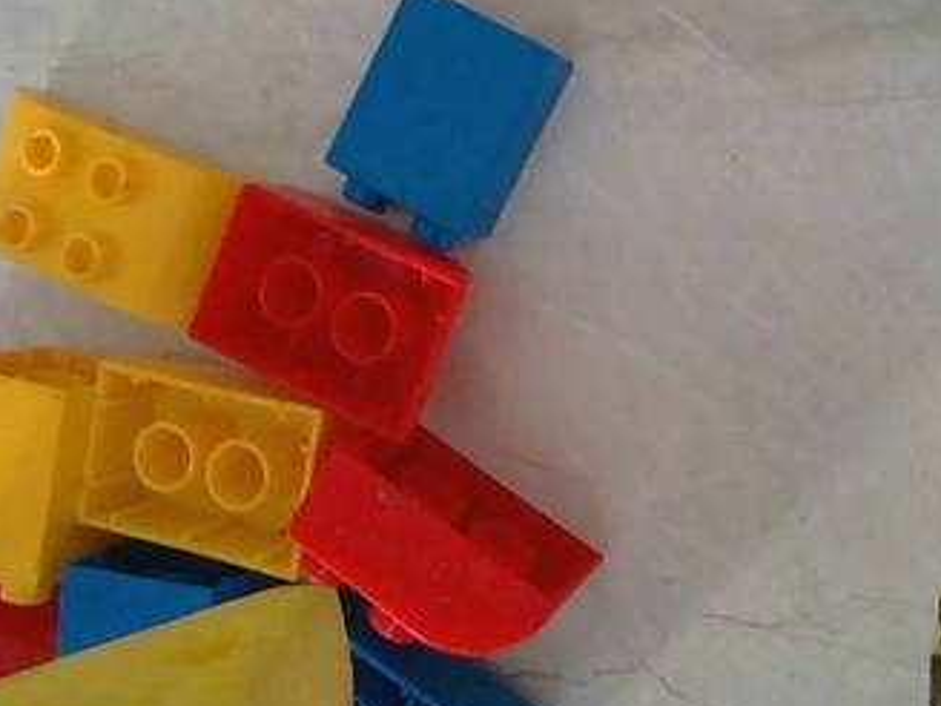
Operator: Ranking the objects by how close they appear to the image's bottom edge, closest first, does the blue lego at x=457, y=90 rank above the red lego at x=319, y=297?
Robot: no
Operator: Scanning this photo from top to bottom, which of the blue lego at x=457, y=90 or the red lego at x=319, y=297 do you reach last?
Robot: the red lego
